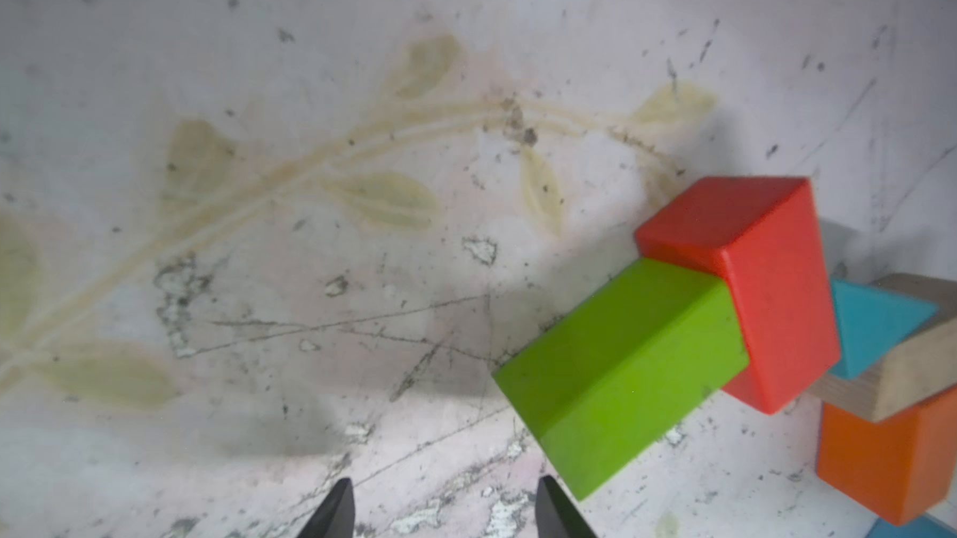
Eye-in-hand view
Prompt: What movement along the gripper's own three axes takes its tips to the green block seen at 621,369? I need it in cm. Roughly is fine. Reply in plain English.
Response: 4 cm right, 3 cm up and 1 cm forward, relative to the hand.

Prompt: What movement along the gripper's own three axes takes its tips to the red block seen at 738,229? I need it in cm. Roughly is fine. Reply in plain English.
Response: 7 cm right, 6 cm up and 2 cm forward, relative to the hand.

